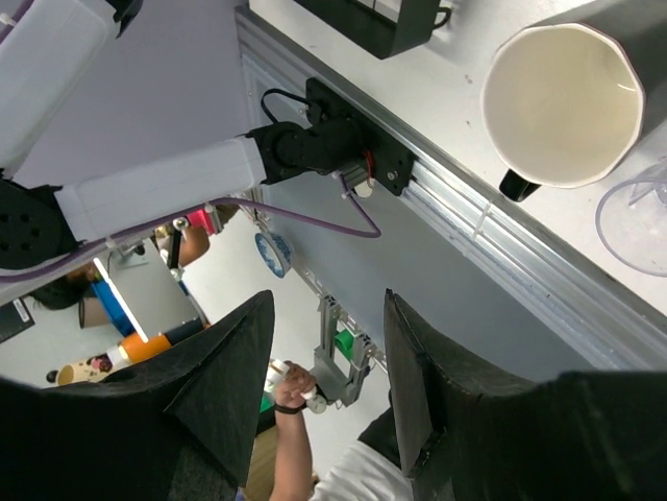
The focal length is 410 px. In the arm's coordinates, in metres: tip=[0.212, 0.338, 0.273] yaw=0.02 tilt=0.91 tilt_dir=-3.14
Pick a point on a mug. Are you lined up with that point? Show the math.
Mug: pixel (575, 89)
Going straight down, the gripper lands at: (665, 83)
Error right in the picture ≈ -0.029 m
Error up in the picture ≈ 0.001 m
Picture right, in the arm's axes = (cos(yaw), sin(yaw)) = (cos(0.02), sin(0.02)) = (1.000, 0.020)
Picture up, in the arm's axes = (-sin(yaw), cos(yaw)) = (-0.020, 1.000)
Move = error right × picture right + error up × picture up = -0.029 × (1.000, 0.020) + 0.001 × (-0.020, 1.000) = (-0.029, 0.000) m
Target = tip + move = (0.212, 0.338) + (-0.029, 0.000) = (0.183, 0.338) m
Length of the move = √((-0.029)² + 0.000²) = 0.029 m
Lined up (within 0.02 m)? 0.029 ≥ 0.02, so no
